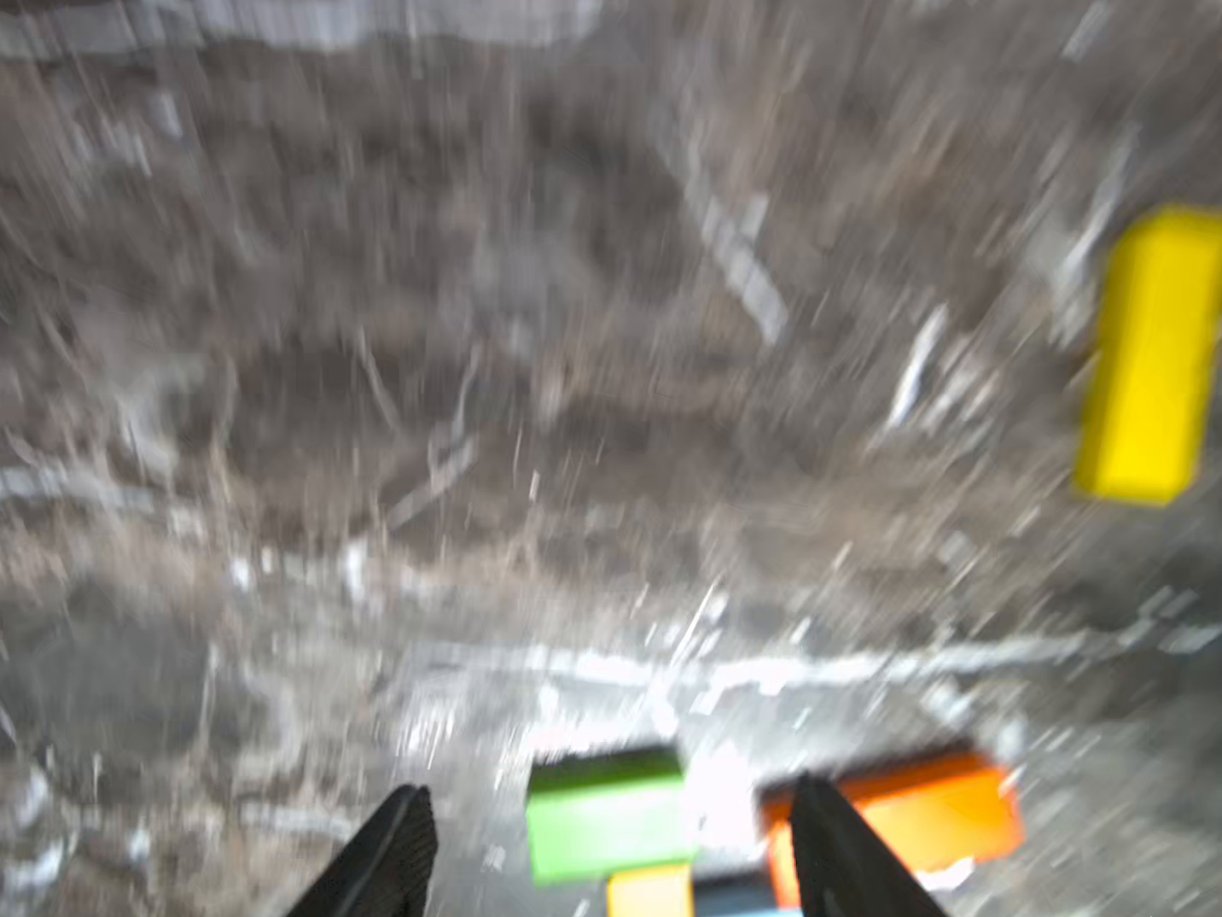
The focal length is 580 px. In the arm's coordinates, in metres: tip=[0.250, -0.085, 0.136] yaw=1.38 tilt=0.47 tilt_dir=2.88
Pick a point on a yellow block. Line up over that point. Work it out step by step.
Yellow block: at (1172, 266)
Spot straight below the gripper: (592, 623)
Gap right in the picture ≈ 0.206 m
Gap up in the picture ≈ 0.121 m
Picture right, in the arm's axes = (cos(yaw), sin(yaw)) = (cos(1.38), sin(1.38)) = (0.190, 0.982)
Picture up, in the arm's axes = (-sin(yaw), cos(yaw)) = (-0.982, 0.190)
Move = gap right × picture right + gap up × picture up = 0.206 × (0.190, 0.982) + 0.121 × (-0.982, 0.190) = (-0.080, 0.225) m
Target = tip + move = (0.250, -0.085) + (-0.080, 0.225) = (0.170, 0.140) m
Distance to move = √((-0.080)² + 0.225²) = 0.239 m
Lined up already (within 0.02 m)? 0.239 ≥ 0.02, so no
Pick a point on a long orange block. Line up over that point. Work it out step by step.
Long orange block: at (938, 810)
Spot straight below the gripper: (592, 623)
Gap right in the picture ≈ 0.124 m
Gap up in the picture ≈ -0.061 m
Picture right, in the arm's axes = (cos(yaw), sin(yaw)) = (cos(1.38), sin(1.38)) = (0.190, 0.982)
Picture up, in the arm's axes = (-sin(yaw), cos(yaw)) = (-0.982, 0.190)
Move = gap right × picture right + gap up × picture up = 0.124 × (0.190, 0.982) + (-0.061) × (-0.982, 0.190) = (0.083, 0.110) m
Target = tip + move = (0.250, -0.085) + (0.083, 0.110) = (0.333, 0.025) m
Distance to move = √(0.083² + 0.110²) = 0.138 m
Lined up already (within 0.02 m)? 0.138 ≥ 0.02, so no
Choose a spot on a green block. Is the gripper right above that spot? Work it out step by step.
Green block: at (608, 821)
Spot straight below the gripper: (592, 623)
Gap right in the picture ≈ 0.005 m
Gap up in the picture ≈ -0.064 m
Picture right, in the arm's axes = (cos(yaw), sin(yaw)) = (cos(1.38), sin(1.38)) = (0.190, 0.982)
Picture up, in the arm's axes = (-sin(yaw), cos(yaw)) = (-0.982, 0.190)
Move = gap right × picture right + gap up × picture up = 0.005 × (0.190, 0.982) + (-0.064) × (-0.982, 0.190) = (0.064, -0.007) m
Target = tip + move = (0.250, -0.085) + (0.064, -0.007) = (0.314, -0.092) m
Distance to move = √(0.064² + (-0.007)²) = 0.064 m
Lined up (within 0.02 m)? 0.064 ≥ 0.02, so no
